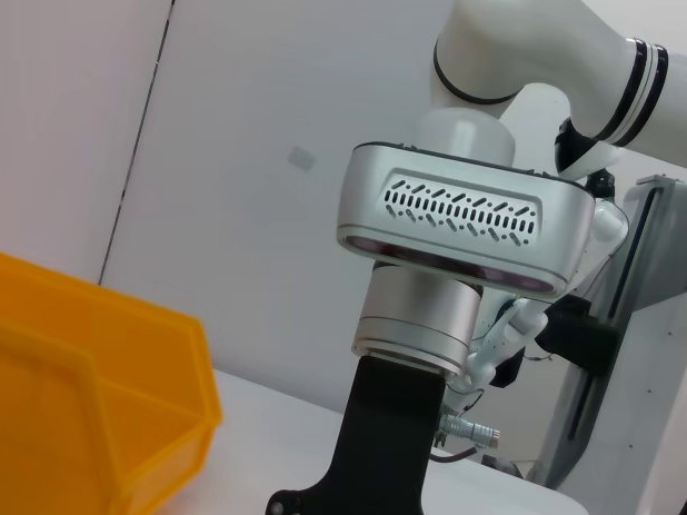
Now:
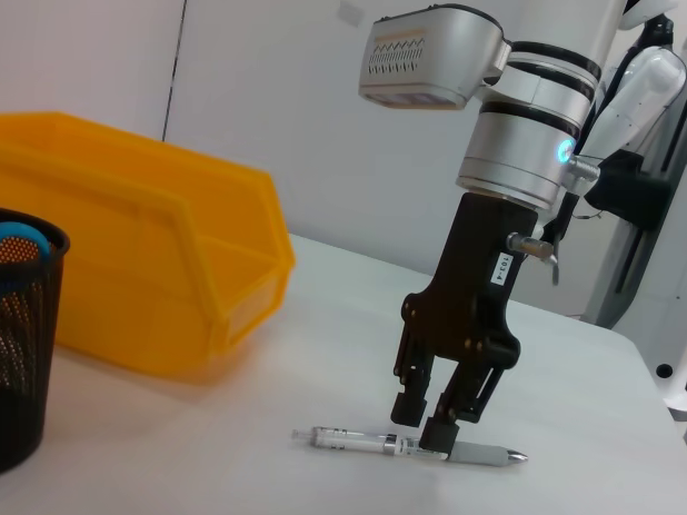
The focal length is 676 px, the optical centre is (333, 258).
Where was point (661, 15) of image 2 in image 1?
[603, 169]
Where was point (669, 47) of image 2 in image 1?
[611, 199]
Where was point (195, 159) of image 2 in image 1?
[121, 302]
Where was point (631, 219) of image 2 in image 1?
[582, 364]
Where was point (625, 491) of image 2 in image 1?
out of view
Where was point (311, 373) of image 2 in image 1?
out of view
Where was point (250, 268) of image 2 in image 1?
[171, 424]
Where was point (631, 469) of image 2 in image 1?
out of view
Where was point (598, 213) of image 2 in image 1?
[549, 355]
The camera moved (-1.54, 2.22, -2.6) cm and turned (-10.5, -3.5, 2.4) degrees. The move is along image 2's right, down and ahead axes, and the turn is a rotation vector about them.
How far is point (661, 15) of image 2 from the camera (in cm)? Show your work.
Match in image 1: (603, 169)
Lens distortion: small
Corrected for the turn = (603, 169) rotated by (10.5, 3.5, -2.4) degrees = (659, 21)
Parallax in y = 21 − 15 = 6 px, too small to triangulate
Depth ≈ 180.4 cm
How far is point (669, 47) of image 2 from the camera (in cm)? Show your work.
Match in image 1: (611, 199)
Lens distortion: small
Corrected for the turn = (611, 199) rotated by (10.5, 3.5, -2.4) degrees = (666, 54)
Parallax in y = 54 − 47 = 7 px, too small to triangulate
Depth ≈ 172.9 cm
